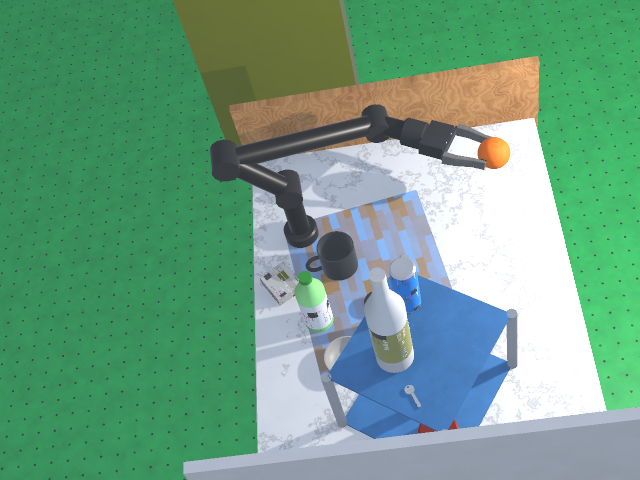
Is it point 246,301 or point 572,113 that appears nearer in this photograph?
point 246,301

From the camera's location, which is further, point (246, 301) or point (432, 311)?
point (246, 301)

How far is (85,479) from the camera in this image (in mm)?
2974

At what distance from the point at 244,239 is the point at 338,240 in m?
1.111

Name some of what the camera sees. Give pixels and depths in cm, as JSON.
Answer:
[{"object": "bottle", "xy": [388, 325], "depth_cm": 175.4}]

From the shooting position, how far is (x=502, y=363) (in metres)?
2.116

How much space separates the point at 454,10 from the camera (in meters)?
3.865

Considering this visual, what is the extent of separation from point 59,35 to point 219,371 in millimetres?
1874

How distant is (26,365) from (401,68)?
1.759 metres

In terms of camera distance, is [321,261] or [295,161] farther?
[295,161]

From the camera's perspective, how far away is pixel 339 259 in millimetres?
2345

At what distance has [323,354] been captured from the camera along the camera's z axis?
7.247ft

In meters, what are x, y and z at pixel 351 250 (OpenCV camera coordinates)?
(0.074, 0.025, 2.261)

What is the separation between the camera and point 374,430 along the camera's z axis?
2.077 meters

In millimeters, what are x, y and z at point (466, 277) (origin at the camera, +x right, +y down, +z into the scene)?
(342, 88, 2261)

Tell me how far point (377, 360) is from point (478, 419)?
0.991ft

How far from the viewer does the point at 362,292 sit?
2.286 metres

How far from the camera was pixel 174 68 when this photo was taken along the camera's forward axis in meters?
3.947
